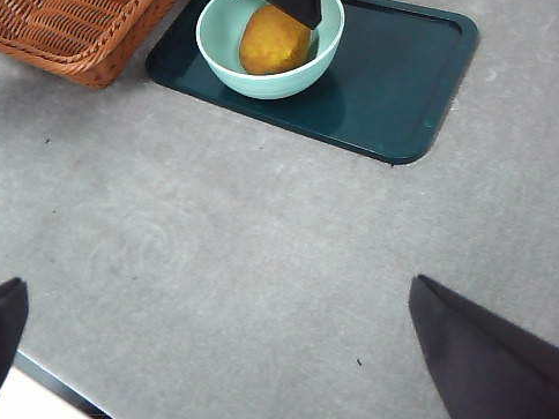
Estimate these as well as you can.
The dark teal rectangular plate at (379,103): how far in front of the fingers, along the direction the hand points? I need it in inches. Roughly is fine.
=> 12 inches
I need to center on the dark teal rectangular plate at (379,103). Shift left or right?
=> right
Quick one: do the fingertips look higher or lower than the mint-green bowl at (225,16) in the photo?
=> lower
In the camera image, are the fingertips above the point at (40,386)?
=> yes
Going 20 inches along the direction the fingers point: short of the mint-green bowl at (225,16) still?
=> no
